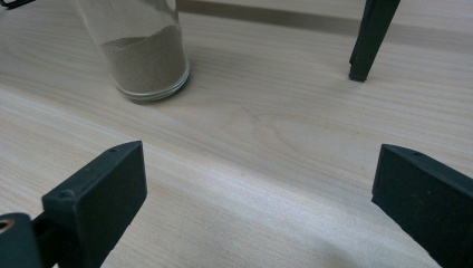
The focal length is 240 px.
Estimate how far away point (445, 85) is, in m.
0.259
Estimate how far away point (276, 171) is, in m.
0.199
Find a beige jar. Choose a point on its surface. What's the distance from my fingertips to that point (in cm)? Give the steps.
Where the fingertips would meet: at (255, 148), depth: about 11.2 cm
Beige jar: at (142, 50), depth: about 22.2 cm
Forward = object depth - fingertip depth = 22.2 - 11.2 = 11.0 cm
Right of the fingertips: about -9.5 cm
Down from the fingertips: about -8.3 cm
Straight-line distance = sqrt(forward^2 + right^2 + down^2) = sqrt(11.0^2 + (-9.5)^2 + (-8.3)^2) = 16.7 cm
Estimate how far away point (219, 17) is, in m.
0.400
